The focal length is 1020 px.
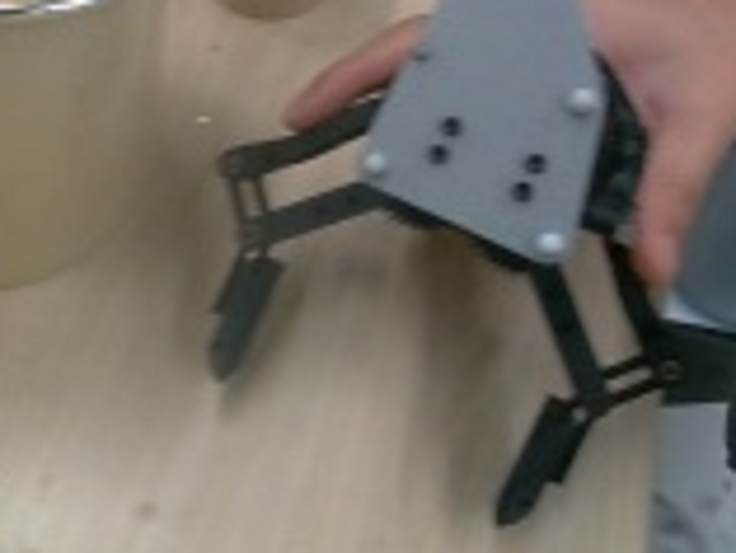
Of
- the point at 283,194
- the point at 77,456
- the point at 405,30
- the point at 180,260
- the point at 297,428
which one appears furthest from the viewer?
the point at 283,194

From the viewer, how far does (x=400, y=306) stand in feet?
1.190

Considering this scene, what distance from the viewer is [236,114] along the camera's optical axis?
1.305 feet

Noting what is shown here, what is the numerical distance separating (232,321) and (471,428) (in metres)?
0.088

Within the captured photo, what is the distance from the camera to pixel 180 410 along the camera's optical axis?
323mm

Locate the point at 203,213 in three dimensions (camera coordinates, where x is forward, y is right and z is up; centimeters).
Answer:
(36.8, -6.1, 2.3)

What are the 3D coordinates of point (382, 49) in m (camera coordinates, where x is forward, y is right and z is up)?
(0.288, 0.003, 0.064)

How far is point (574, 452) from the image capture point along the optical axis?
312 mm

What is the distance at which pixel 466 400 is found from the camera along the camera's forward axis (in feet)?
1.141

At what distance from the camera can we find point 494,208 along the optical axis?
9.69 inches

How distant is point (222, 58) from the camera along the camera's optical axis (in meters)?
0.414

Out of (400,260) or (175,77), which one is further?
(175,77)

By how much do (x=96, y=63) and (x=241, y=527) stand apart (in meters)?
0.143

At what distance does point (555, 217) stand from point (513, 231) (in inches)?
0.40

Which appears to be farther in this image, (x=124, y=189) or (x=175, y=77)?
(x=175, y=77)

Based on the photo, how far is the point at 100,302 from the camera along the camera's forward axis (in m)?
0.339

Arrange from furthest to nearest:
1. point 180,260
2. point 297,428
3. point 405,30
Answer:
point 180,260 > point 297,428 > point 405,30

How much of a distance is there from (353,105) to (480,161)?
0.211ft

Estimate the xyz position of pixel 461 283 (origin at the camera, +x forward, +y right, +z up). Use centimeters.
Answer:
(37.4, 3.3, -0.2)

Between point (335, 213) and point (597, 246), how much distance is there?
0.133m

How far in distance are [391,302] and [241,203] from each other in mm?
74

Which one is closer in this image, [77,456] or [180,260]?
[77,456]

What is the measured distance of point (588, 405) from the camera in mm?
310
